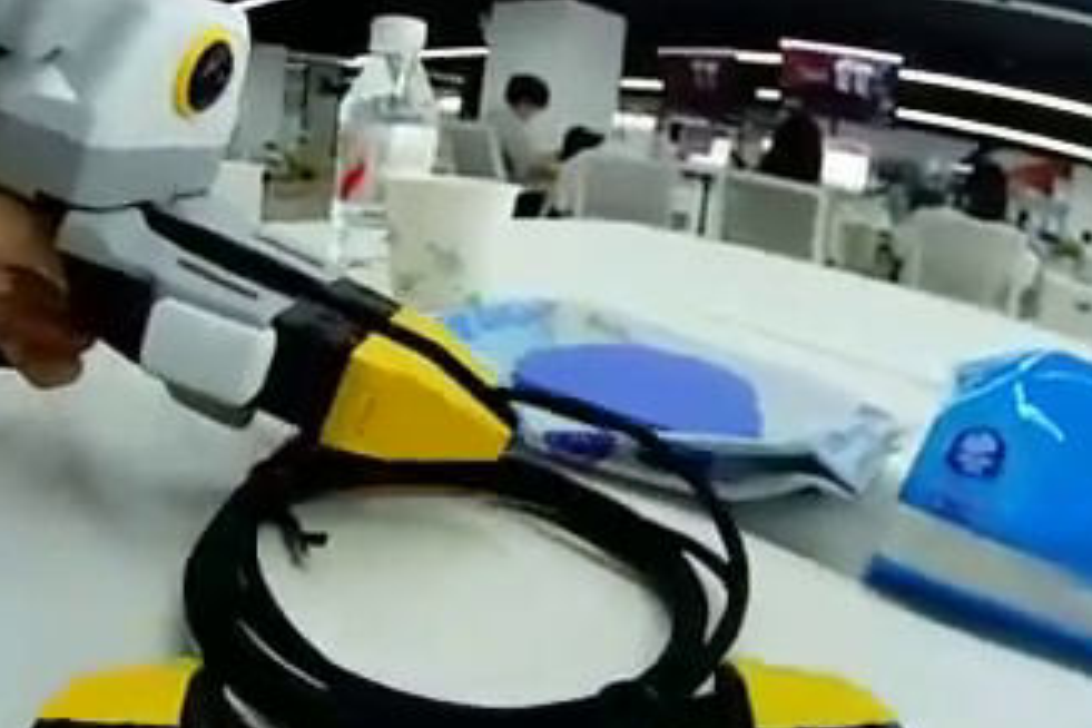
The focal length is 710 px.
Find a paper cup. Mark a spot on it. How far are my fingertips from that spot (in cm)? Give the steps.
Where the fingertips would meet: pixel (508, 645), depth ≈ 12.8 cm
Paper cup: pixel (445, 225), depth ≈ 35.8 cm
Ahead = object depth - fingertip depth = 35.8 - 12.8 = 23.0 cm
Right of the fingertips ≈ -1.3 cm
Down from the fingertips ≈ -12.2 cm
Distance = √(ahead² + right² + down²) = √(23.0² + (-1.3)² + (-12.2)²) = 26.1 cm
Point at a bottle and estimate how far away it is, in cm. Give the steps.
Position in the image: (385, 111)
Opposite edges: (339, 141), (436, 146)
Apparent span = √((436 - 339)² + (146 - 141)²) = 97 px
Physical span ≈ 5.7 cm
Distance = focal length × physical span / apparent span = 710 × 5.7 / 97 = 41.7 cm
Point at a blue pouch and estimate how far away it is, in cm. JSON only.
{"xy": [1010, 502], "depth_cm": 14.5}
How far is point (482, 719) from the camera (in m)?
0.111
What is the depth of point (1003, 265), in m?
2.046
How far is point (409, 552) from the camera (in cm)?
18.3
